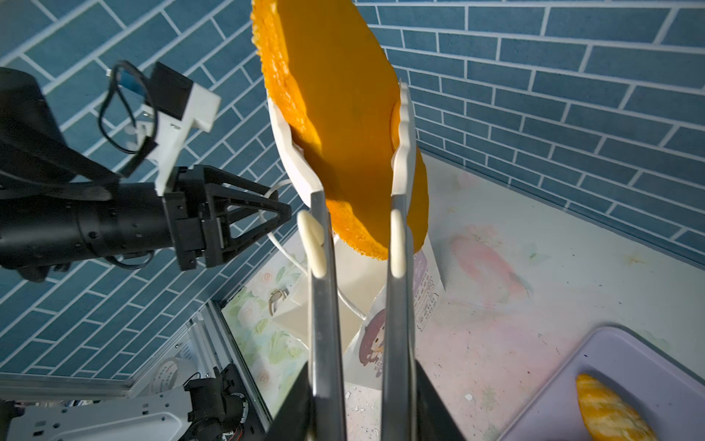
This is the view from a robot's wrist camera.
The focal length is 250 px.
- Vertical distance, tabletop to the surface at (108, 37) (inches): 20.1
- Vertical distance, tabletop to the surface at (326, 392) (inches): 18.6
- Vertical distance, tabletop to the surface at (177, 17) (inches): 19.1
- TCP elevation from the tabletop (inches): 17.5
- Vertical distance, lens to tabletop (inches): 21.4
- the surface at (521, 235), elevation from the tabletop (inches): 0.0
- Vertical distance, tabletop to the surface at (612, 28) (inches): 12.5
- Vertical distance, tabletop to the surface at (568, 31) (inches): 12.3
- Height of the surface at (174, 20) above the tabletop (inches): 19.1
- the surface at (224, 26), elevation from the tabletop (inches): 17.4
